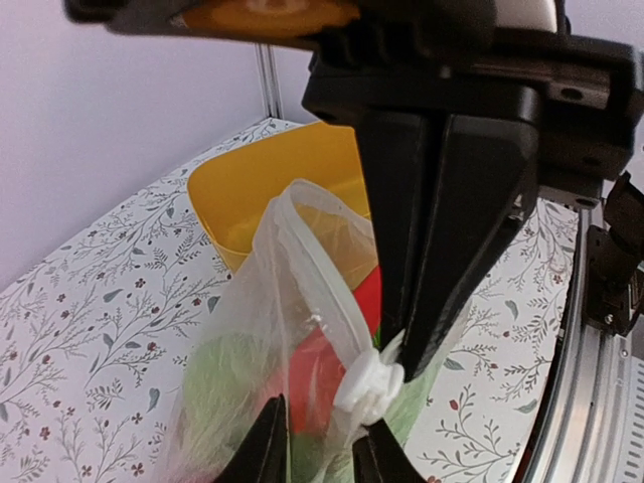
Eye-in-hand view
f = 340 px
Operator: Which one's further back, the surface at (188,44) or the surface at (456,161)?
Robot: the surface at (188,44)
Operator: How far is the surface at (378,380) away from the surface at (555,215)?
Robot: 52.7 centimetres
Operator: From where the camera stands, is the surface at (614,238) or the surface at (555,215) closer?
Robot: the surface at (614,238)
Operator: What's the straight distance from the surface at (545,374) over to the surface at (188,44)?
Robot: 78.5 centimetres
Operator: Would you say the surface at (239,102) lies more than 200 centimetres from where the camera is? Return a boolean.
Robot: false
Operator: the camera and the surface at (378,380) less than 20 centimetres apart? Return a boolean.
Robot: true
